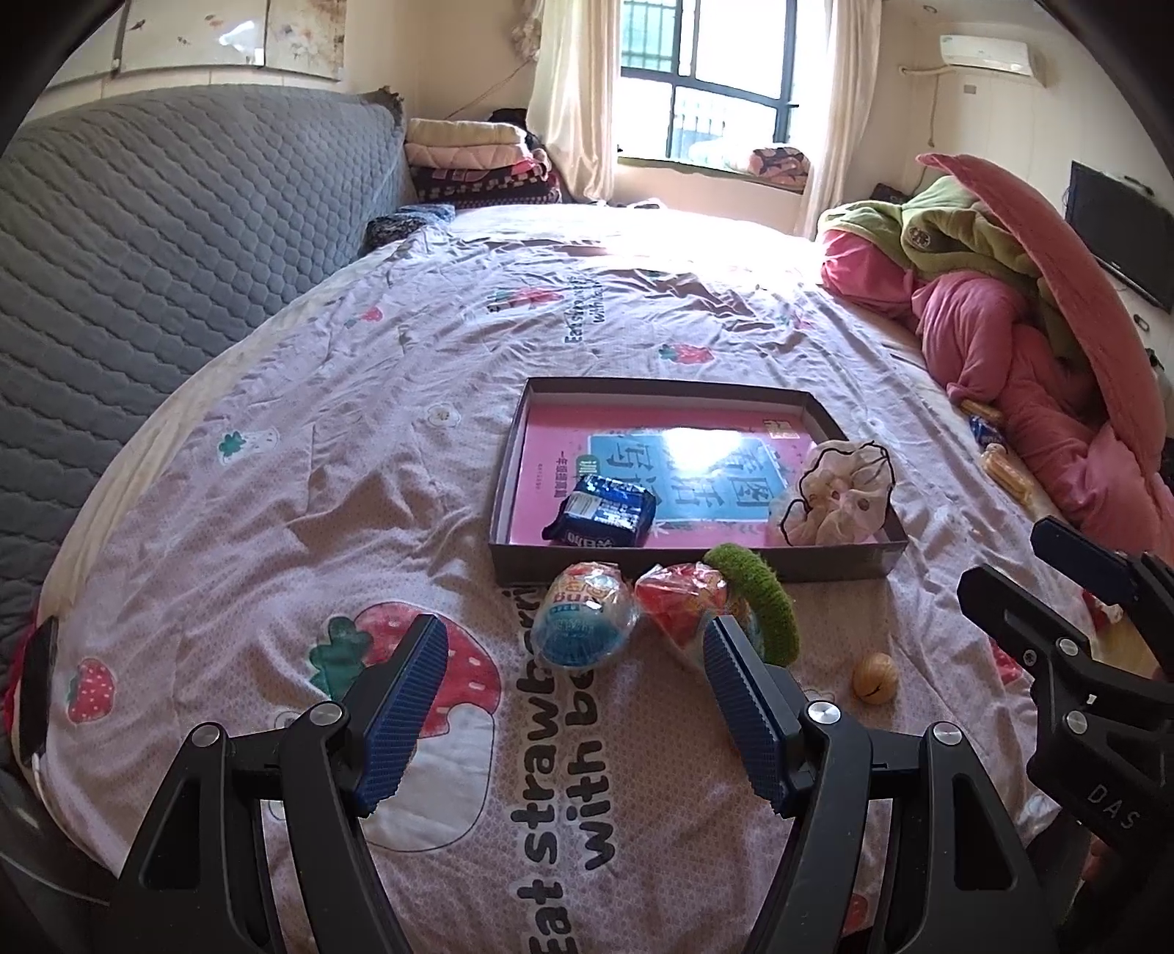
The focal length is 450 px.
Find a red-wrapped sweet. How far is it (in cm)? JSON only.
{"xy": [678, 609], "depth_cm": 22.3}
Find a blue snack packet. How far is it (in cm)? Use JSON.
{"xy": [602, 508], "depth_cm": 30.4}
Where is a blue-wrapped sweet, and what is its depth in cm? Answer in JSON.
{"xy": [583, 618], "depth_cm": 21.8}
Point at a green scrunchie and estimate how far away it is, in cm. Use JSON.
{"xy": [759, 596], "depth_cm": 21.1}
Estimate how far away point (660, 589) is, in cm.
22.9
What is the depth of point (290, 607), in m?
0.250
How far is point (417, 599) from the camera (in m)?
0.270
